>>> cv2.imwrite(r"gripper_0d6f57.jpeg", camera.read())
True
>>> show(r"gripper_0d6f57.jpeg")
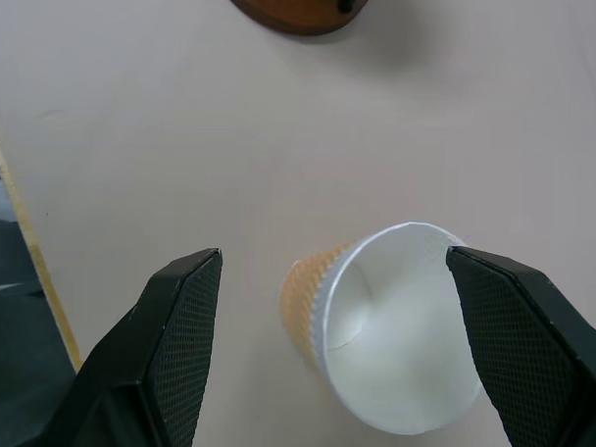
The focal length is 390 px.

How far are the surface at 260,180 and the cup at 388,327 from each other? 10 centimetres
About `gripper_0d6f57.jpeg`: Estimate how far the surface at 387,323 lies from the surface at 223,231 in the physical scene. 10 centimetres
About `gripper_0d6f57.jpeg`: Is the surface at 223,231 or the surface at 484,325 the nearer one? The surface at 484,325
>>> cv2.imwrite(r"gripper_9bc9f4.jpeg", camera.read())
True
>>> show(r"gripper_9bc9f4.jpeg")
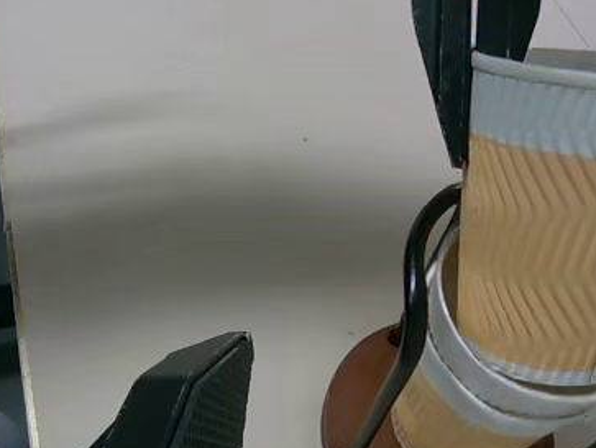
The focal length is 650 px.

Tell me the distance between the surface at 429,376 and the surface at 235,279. 14 centimetres
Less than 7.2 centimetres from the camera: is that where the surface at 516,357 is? Nope
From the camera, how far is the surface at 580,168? 14 centimetres
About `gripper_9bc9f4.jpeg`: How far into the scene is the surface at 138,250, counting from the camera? 33 centimetres
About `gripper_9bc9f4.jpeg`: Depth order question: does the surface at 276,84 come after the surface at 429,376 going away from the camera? Yep
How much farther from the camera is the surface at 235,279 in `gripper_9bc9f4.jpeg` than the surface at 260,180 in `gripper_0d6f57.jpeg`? 11 centimetres
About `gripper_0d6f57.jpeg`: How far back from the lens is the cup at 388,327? 20 centimetres
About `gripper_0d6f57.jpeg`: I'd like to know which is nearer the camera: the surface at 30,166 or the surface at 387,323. The surface at 30,166
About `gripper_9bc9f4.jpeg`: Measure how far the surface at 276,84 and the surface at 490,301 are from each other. 26 centimetres
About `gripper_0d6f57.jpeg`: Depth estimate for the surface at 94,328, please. 18 centimetres
